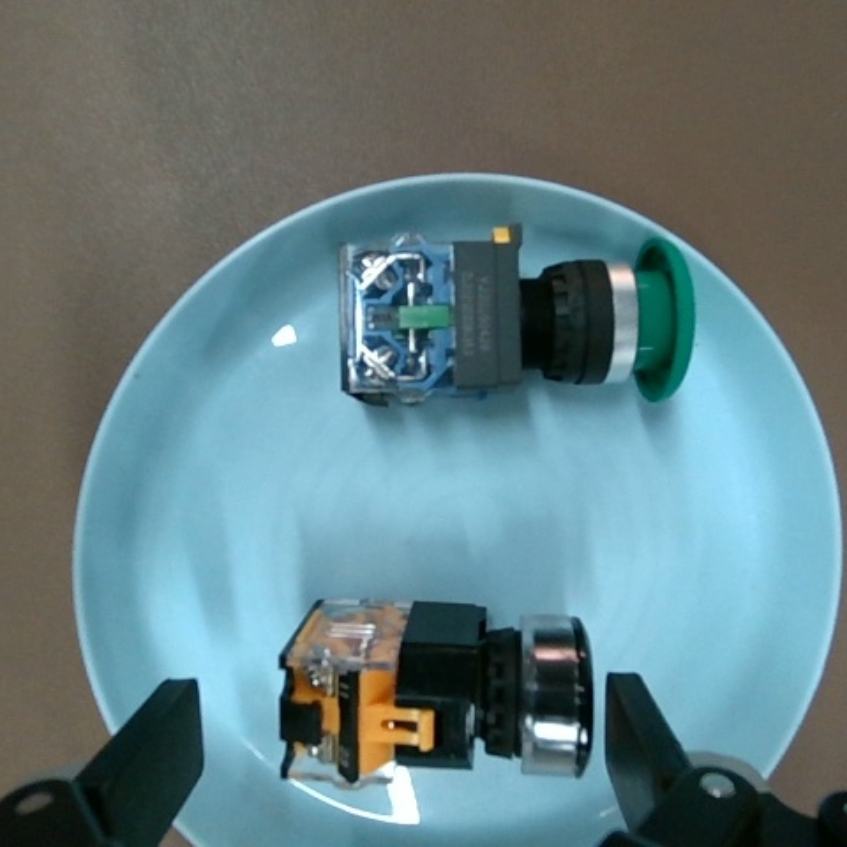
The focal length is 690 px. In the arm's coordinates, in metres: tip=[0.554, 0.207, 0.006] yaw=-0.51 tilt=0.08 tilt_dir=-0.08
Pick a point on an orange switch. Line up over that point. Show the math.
Orange switch: pixel (436, 689)
Going straight down, the gripper lands at: (407, 689)
Offset right in the picture ≈ 0.006 m
Offset up in the picture ≈ 0.008 m
Picture right, in the arm's axes = (cos(yaw), sin(yaw)) = (cos(-0.51), sin(-0.51)) = (0.873, -0.488)
Picture up, in the arm's axes = (-sin(yaw), cos(yaw)) = (0.488, 0.873)
Move = offset right * picture right + offset up * picture up = 0.006 * (0.873, -0.488) + 0.008 * (0.488, 0.873) = (0.009, 0.004) m
Target = tip + move = (0.554, 0.207) + (0.009, 0.004) = (0.563, 0.211) m
Distance to move = sqrt(0.009^2 + 0.004^2) = 0.010 m
Lined up to begin with (within 0.02 m)? 0.010 < 0.02, so yes
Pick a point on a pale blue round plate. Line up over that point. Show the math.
Pale blue round plate: pixel (198, 424)
Going straight down, the gripper lands at: (407, 689)
Offset right in the picture ≈ -0.051 m
Offset up in the picture ≈ 0.064 m
Picture right, in the arm's axes = (cos(yaw), sin(yaw)) = (cos(-0.51), sin(-0.51)) = (0.873, -0.488)
Picture up, in the arm's axes = (-sin(yaw), cos(yaw)) = (0.488, 0.873)
Move = offset right * picture right + offset up * picture up = -0.051 * (0.873, -0.488) + 0.064 * (0.488, 0.873) = (-0.013, 0.081) m
Target = tip + move = (0.554, 0.207) + (-0.013, 0.081) = (0.541, 0.288) m
Distance to move = sqrt((-0.013)^2 + 0.081^2) = 0.082 m
Lined up to begin with (within 0.02 m)? 0.082 >= 0.02, so no
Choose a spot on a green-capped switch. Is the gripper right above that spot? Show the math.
Green-capped switch: pixel (498, 323)
Going straight down, the gripper lands at: (407, 689)
Offset right in the picture ≈ 0.021 m
Offset up in the picture ≈ 0.086 m
Picture right, in the arm's axes = (cos(yaw), sin(yaw)) = (cos(-0.51), sin(-0.51)) = (0.873, -0.488)
Picture up, in the arm's axes = (-sin(yaw), cos(yaw)) = (0.488, 0.873)
Move = offset right * picture right + offset up * picture up = 0.021 * (0.873, -0.488) + 0.086 * (0.488, 0.873) = (0.060, 0.065) m
Target = tip + move = (0.554, 0.207) + (0.060, 0.065) = (0.614, 0.272) m
Distance to move = sqrt(0.060^2 + 0.065^2) = 0.088 m
Lined up (within 0.02 m)? 0.088 >= 0.02, so no
